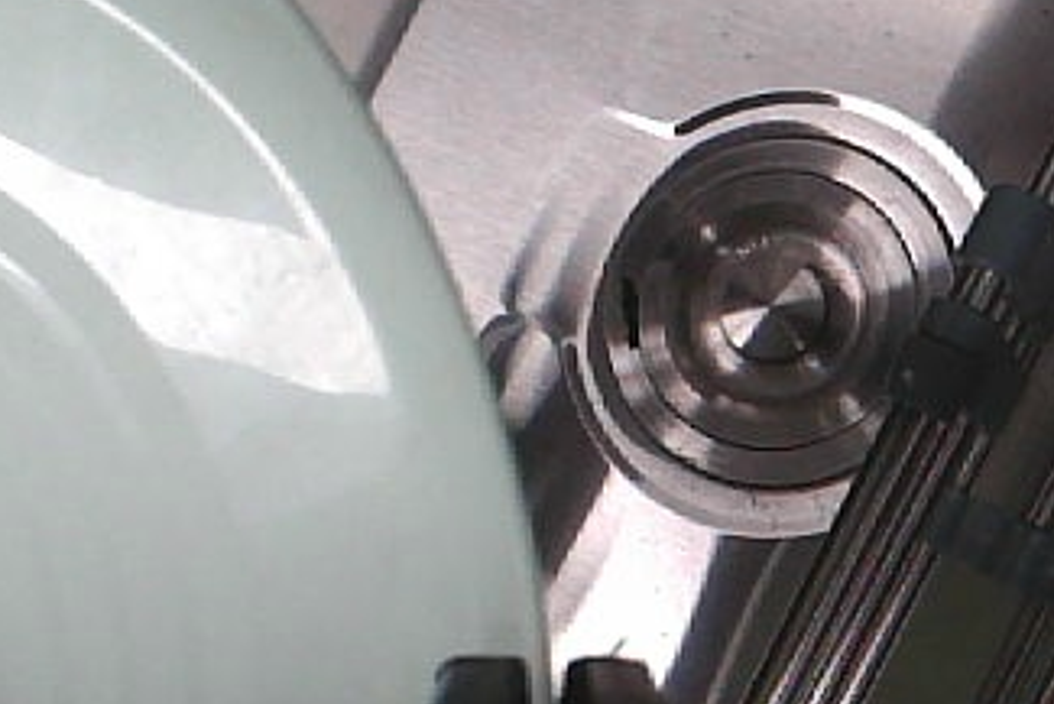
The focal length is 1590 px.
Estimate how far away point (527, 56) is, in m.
0.545
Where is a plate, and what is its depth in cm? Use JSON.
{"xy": [14, 491], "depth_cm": 15.4}
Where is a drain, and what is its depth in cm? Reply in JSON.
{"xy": [770, 277], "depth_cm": 50.0}
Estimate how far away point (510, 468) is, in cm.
13.2
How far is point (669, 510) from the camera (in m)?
0.499
